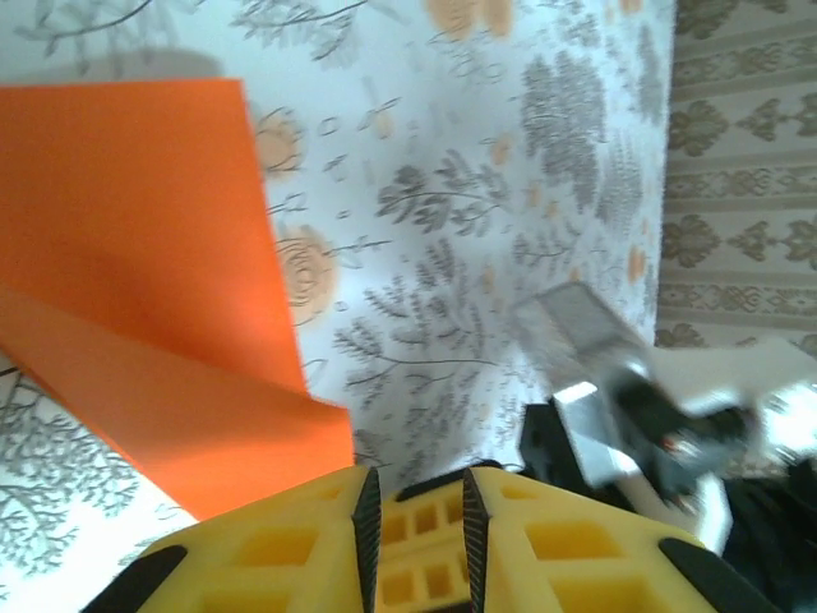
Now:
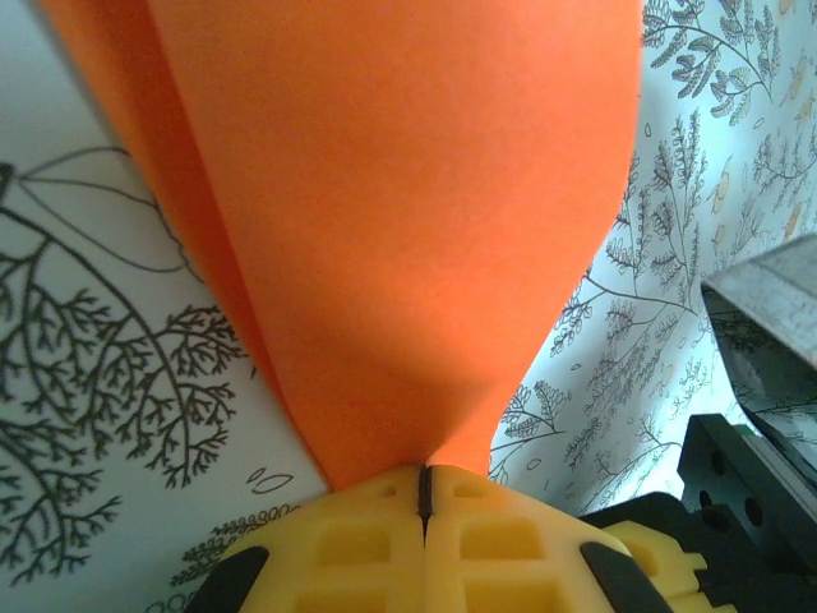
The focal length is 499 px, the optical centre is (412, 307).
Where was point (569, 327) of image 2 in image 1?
[374, 391]
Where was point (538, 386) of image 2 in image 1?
[357, 433]
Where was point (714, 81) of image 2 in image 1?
[452, 216]
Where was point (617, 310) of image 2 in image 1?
[414, 374]
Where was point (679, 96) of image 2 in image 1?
[425, 232]
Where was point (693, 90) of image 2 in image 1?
[436, 226]
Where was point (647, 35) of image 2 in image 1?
[385, 208]
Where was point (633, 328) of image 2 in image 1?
[434, 383]
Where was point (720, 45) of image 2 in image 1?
[450, 196]
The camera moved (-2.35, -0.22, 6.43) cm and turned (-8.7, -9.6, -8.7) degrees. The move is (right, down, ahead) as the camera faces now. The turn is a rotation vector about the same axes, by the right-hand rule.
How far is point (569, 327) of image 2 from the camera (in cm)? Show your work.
Same point in image 1: (374, 391)
Lens distortion: small
Corrected for the turn = (374, 391) rotated by (8.7, 9.6, 8.7) degrees = (451, 314)
Parallax in x = 451 - 569 = -118 px
Pixels from centre = 451 - 412 = 39 px
Depth = (focal length * move right - pixels from centre * move ahead) / parallax = (499 * (-2.35) - 39 * 6.43) / (-118) = (-1172.65 - 250.77) / (-118) = -1423.42 / (-118) = 12.1 cm
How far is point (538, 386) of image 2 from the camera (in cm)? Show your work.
Same point in image 1: (357, 433)
Lens distortion: small
Corrected for the turn = (357, 433) rotated by (8.7, 9.6, 8.7) degrees = (429, 351)
Parallax in x = 429 - 538 = -109 px
Pixels from centre = 429 - 412 = 17 px
Depth = (focal length * move right - pixels from centre * move ahead) / parallax = (499 * (-2.35) - 17 * 6.43) / (-109) = (-1172.65 - 109.31) / (-109) = -1281.96 / (-109) = 11.8 cm
